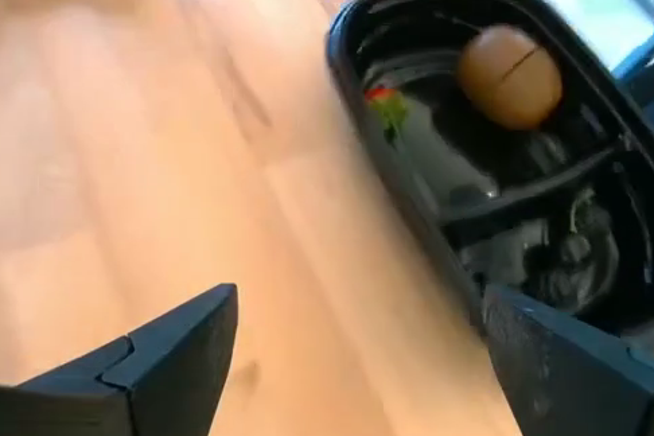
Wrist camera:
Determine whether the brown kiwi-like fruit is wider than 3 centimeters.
Yes
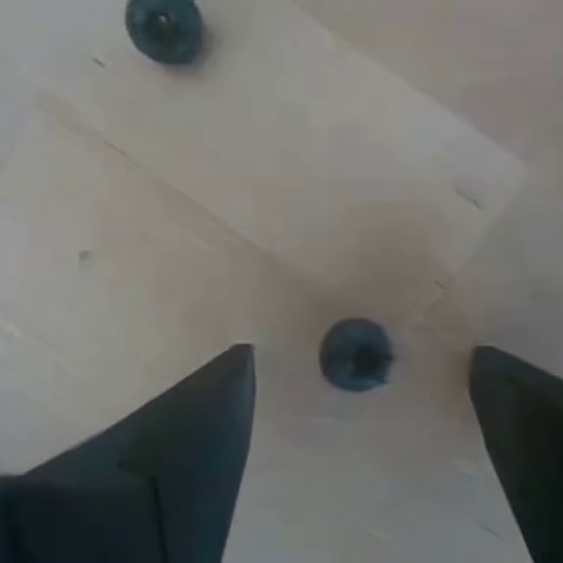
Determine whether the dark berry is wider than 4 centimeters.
No
